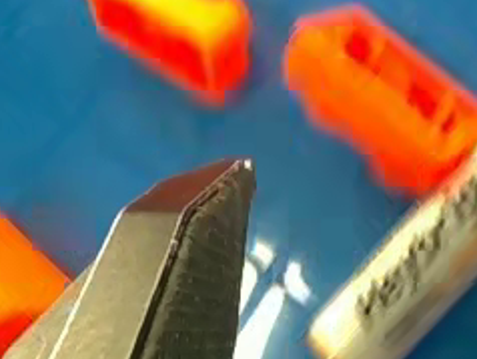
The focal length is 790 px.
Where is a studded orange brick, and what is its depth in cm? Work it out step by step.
Location: (383, 97)
Endpoints: (293, 31), (459, 164)
Span in pixels = √((459 − 293)² + (164 − 31)²) = 213 px
Actual span ≈ 3.8 cm
Depth = focal length × actual span / span in pixels = 790 × 3.8 / 213 = 14.1 cm
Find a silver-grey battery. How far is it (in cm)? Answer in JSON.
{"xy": [443, 237], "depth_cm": 13.3}
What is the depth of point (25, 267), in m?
0.155
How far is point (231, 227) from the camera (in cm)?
9.0
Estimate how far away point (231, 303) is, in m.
0.087
